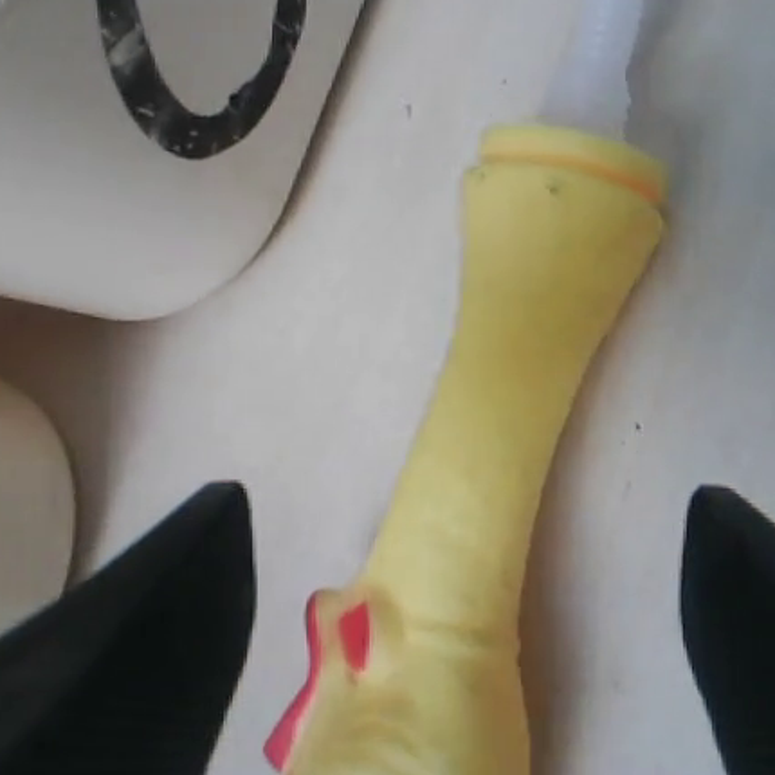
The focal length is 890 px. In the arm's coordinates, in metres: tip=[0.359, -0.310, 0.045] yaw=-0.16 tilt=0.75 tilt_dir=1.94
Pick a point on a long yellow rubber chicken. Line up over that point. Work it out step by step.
Long yellow rubber chicken: pixel (413, 692)
Going straight down, the gripper lands at: (607, 548)
Error right in the image ~ -0.025 m
Error up in the image ~ -0.024 m
Image right, in the arm's axes = (cos(yaw), sin(yaw)) = (cos(-0.16), sin(-0.16)) = (0.987, -0.159)
Image up, in the arm's axes = (-sin(yaw), cos(yaw)) = (0.159, 0.987)
Move = error right * image right + error up * image up = -0.025 * (0.987, -0.159) + (-0.024) * (0.159, 0.987) = (-0.028, -0.020) m
Goal = tip + move = (0.359, -0.310) + (-0.028, -0.020) = (0.331, -0.330) m
Distance to move = sqrt((-0.028)**2 + (-0.020)**2) = 0.034 m
Lined up to begin with (within 0.02 m)? 0.034 >= 0.02, so no
